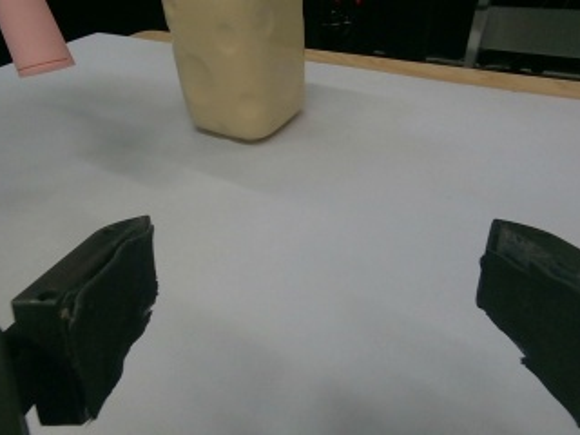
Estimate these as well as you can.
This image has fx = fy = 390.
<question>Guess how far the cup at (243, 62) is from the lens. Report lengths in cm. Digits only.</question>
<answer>26.7</answer>
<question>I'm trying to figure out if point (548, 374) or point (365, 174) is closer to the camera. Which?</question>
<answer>point (548, 374)</answer>
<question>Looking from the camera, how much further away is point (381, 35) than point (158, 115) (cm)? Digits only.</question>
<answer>135.3</answer>
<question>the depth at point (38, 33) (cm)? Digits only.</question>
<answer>21.4</answer>
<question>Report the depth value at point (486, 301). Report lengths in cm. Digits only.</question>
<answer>9.3</answer>
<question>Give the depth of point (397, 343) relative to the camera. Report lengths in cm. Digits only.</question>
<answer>17.6</answer>
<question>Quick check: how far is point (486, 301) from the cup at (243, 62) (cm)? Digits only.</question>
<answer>22.8</answer>
